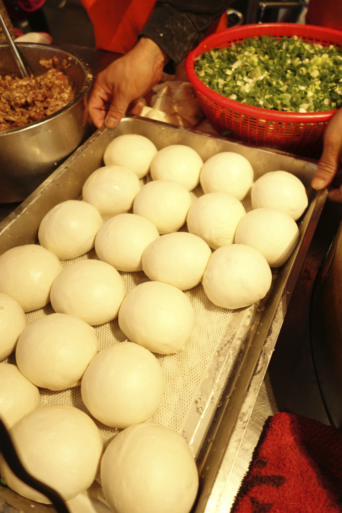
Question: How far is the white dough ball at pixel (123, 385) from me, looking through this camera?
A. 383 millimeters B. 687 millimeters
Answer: A. 383 millimeters

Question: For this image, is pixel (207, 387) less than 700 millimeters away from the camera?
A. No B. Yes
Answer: B. Yes

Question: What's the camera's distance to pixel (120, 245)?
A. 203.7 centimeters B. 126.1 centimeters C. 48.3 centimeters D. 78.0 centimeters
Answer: C. 48.3 centimeters

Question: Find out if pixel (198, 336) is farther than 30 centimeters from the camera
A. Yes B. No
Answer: A. Yes

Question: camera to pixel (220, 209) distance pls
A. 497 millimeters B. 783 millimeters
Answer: A. 497 millimeters

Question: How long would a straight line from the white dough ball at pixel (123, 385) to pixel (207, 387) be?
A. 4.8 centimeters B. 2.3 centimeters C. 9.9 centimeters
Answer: C. 9.9 centimeters

